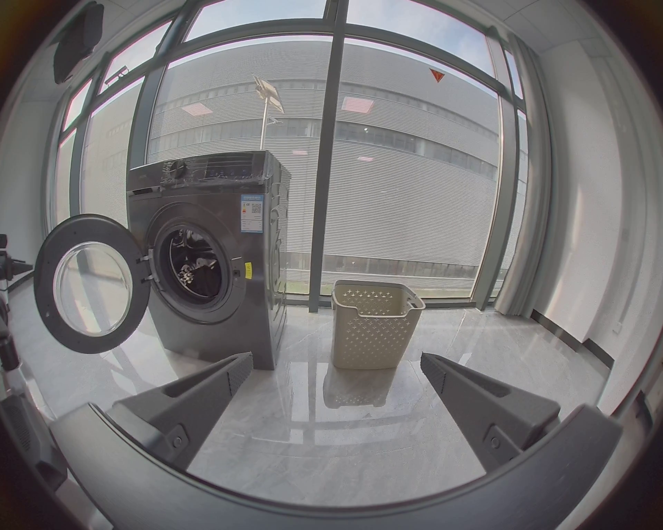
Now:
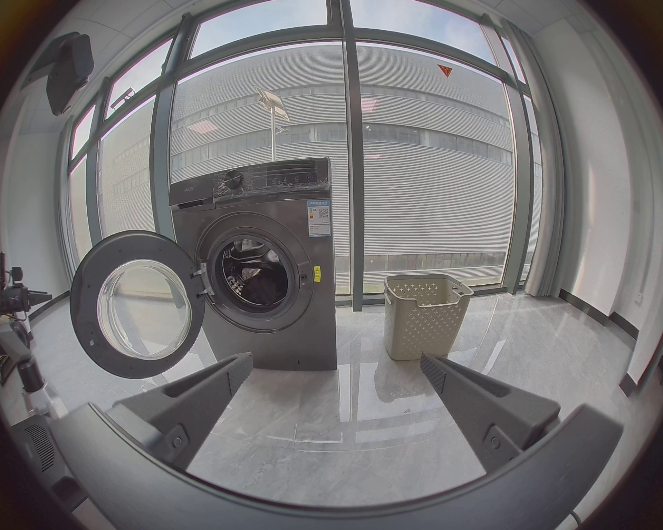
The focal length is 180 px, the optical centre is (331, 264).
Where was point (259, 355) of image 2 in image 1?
[201, 347]
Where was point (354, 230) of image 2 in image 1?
[313, 229]
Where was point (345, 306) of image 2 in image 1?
[302, 306]
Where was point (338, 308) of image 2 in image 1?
[293, 308]
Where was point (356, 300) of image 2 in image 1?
[313, 301]
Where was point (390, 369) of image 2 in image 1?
[332, 376]
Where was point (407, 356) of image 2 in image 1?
[349, 365]
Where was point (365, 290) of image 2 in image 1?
[324, 291]
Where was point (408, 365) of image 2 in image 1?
[350, 374]
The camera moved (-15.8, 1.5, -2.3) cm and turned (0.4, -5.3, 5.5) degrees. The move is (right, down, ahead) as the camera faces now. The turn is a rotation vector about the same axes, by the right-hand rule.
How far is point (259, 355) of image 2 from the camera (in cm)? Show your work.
Same point in image 1: (201, 347)
Lens distortion: too large to triangulate
Estimated depth ≈ 69.2 cm
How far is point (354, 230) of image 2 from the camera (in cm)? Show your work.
Same point in image 1: (313, 229)
Lens distortion: small
Without the rotation = (313, 229) rotated by (-0.4, 5.3, -5.5) degrees = (327, 232)
Parallax in x = 327 − 354 = -27 px
Pixels from centre = 327 − 331 = -4 px
Depth = (focal length × move right − pixels from centre × move ahead) ÷ parallax = (180 × (-15.8) − (-4) × (-2.3)) ÷ (-27) = (-2844 − 9.2) ÷ (-27) = -2853.2 ÷ (-27) = 105.7 cm
